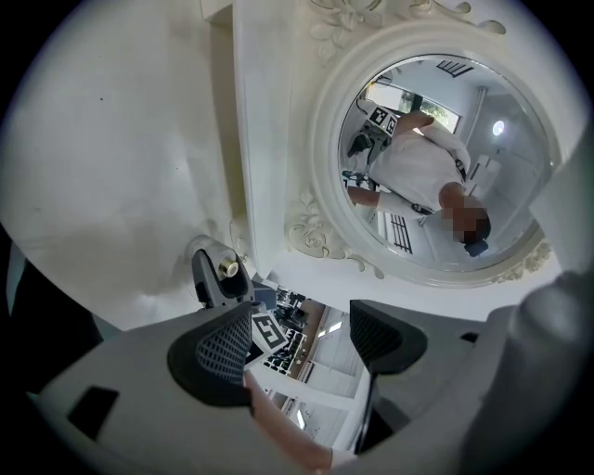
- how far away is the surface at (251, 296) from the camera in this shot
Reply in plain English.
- The estimated depth of the surface at (251, 296) from the camera is 25.2 cm.
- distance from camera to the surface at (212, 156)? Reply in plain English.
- The image puts the surface at (212, 156) at a depth of 19.8 cm.
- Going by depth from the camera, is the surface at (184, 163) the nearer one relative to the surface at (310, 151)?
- Yes.
